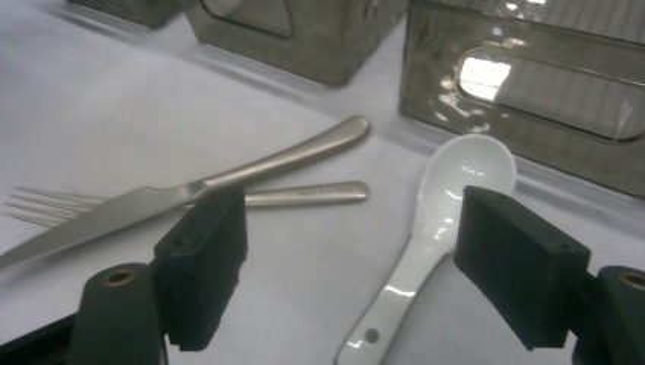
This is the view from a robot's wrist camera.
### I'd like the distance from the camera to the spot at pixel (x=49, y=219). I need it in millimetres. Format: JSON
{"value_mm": 198}

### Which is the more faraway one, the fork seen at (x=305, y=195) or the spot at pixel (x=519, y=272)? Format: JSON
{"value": "fork seen at (x=305, y=195)"}

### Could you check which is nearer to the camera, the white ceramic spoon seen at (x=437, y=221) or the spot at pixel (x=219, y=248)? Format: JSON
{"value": "spot at pixel (x=219, y=248)"}

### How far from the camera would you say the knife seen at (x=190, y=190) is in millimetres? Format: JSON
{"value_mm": 188}

